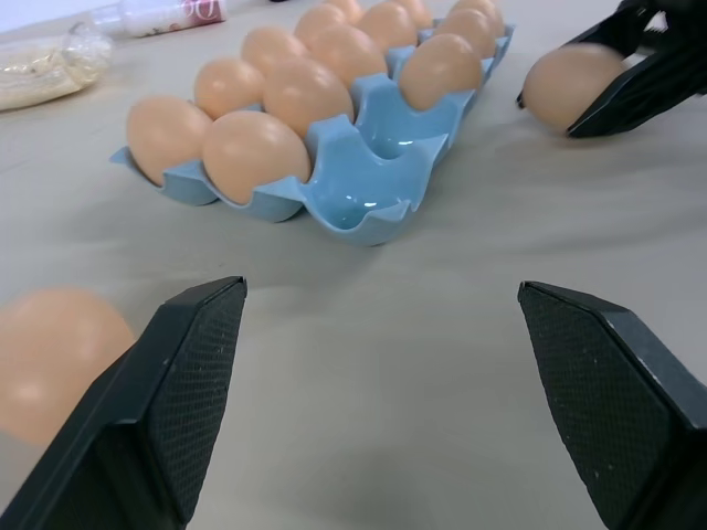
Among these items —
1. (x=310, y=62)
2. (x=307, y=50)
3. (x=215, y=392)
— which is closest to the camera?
(x=215, y=392)

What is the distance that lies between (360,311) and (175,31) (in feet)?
1.547

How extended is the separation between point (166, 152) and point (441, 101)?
5.05 inches

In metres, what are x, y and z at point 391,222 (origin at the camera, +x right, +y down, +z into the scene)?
(0.013, -0.015, 0.147)

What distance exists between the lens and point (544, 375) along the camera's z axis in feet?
0.303

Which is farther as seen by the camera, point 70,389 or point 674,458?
point 70,389

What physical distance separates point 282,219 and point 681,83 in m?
0.185

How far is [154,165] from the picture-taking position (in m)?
0.186

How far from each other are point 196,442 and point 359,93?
183 mm

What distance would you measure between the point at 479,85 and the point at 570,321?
0.552 ft

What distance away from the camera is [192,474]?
69 mm

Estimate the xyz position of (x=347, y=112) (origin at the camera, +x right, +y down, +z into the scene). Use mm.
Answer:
(-2, -69, 196)

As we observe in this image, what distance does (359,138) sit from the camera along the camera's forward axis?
183 mm

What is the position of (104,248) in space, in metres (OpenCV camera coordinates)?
(-0.112, -0.008, 0.196)

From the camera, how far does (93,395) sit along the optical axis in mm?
60

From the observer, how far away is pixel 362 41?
0.220m

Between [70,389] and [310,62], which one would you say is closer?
[70,389]

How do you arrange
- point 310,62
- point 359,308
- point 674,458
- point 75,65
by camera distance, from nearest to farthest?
point 674,458 → point 359,308 → point 310,62 → point 75,65

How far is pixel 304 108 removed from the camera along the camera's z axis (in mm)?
188

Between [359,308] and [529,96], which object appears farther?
[529,96]

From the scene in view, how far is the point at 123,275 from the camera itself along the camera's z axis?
0.601 ft

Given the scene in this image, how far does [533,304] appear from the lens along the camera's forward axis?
9.9cm

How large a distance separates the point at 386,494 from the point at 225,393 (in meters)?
0.045
